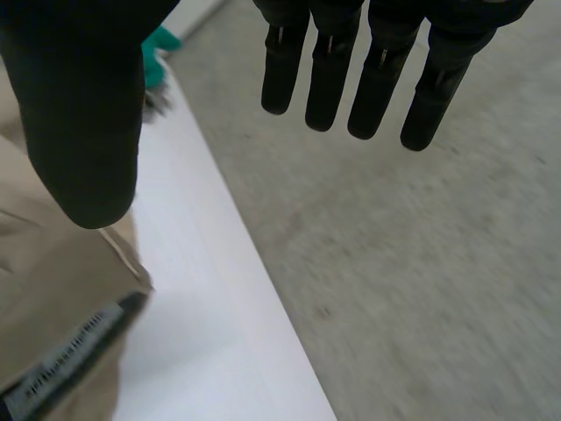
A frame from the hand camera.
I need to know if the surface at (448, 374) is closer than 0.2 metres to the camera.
no
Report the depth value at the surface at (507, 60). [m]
Approximately 0.582 metres.
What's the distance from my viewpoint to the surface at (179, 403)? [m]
Close to 0.400 metres.
